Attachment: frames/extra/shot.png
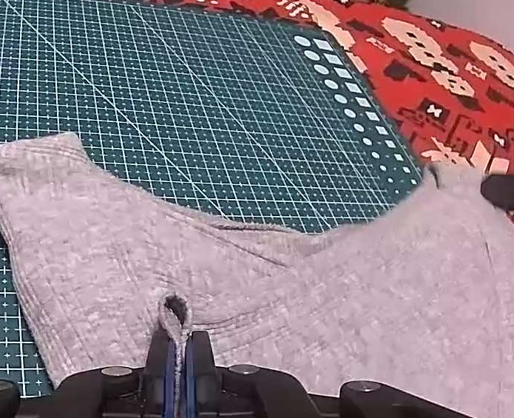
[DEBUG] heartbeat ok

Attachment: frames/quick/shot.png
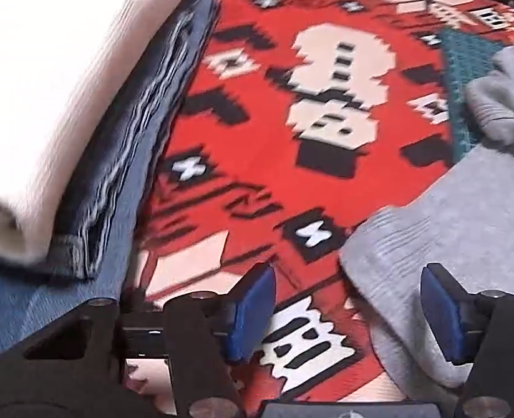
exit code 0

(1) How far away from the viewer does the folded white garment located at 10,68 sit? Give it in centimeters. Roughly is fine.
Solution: about 15 cm
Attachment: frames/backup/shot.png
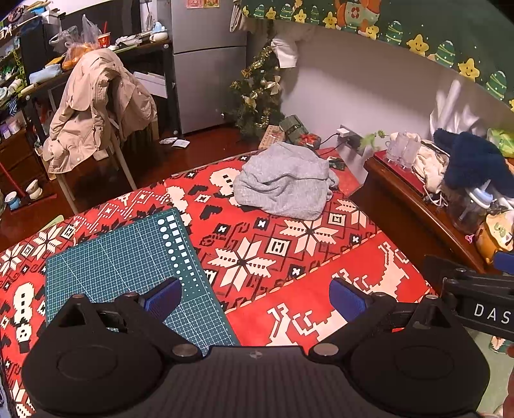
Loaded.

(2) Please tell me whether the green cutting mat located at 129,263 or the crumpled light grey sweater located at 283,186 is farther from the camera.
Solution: the crumpled light grey sweater
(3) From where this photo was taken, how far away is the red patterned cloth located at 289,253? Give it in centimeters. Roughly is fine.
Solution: about 37 cm
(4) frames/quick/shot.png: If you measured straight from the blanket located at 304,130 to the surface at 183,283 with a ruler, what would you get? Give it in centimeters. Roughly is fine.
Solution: about 11 cm
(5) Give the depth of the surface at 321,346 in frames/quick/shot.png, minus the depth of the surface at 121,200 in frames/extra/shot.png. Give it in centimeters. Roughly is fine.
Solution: -3 cm
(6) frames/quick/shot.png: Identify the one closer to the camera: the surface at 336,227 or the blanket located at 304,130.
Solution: the surface at 336,227
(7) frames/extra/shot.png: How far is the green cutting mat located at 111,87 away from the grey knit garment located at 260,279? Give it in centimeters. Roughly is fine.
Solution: about 14 cm
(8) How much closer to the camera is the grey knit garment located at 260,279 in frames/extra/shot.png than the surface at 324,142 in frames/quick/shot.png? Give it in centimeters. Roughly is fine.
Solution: 4 cm
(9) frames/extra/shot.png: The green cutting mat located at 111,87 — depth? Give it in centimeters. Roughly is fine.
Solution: about 28 cm
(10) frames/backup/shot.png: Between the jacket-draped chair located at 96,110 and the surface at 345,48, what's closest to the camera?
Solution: the jacket-draped chair located at 96,110
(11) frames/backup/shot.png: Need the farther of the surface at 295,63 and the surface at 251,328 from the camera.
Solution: the surface at 295,63
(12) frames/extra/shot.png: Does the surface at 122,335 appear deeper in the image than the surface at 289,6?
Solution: no
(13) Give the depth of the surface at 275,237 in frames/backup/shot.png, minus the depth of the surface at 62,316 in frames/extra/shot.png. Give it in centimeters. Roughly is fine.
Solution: 23 cm
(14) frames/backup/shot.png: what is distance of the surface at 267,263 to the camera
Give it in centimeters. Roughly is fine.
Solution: about 36 cm
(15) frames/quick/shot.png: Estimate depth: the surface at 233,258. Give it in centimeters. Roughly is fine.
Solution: about 19 cm
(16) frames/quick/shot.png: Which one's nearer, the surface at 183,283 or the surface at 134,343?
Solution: the surface at 134,343
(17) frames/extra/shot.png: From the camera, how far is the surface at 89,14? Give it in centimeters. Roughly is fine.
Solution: about 32 cm
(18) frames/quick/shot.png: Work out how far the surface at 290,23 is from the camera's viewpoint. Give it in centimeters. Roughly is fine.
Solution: about 31 cm
